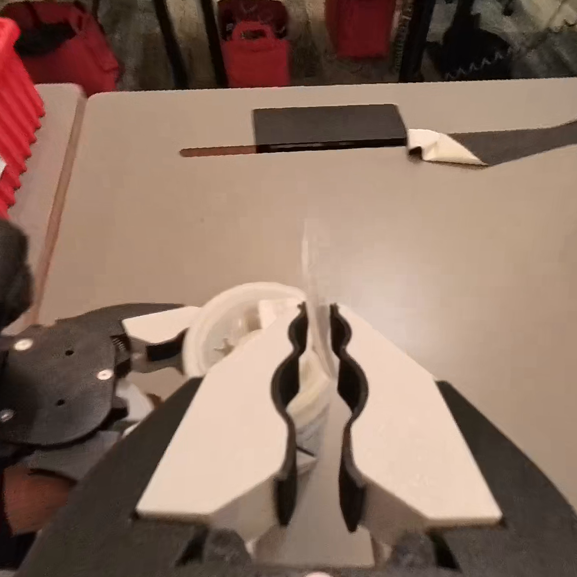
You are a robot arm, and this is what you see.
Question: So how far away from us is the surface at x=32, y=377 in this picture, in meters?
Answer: Roughly 0.187 m from the viewpoint.

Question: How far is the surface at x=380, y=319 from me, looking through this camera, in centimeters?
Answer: The camera is 44.2 cm from the surface at x=380, y=319.

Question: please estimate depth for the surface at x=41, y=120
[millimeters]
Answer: The depth is 649 mm.

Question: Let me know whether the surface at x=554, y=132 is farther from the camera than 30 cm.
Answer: yes

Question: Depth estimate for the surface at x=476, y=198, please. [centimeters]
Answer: The depth is 55.7 cm.

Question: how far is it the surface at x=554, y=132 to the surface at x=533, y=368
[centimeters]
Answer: roughly 47.3 cm

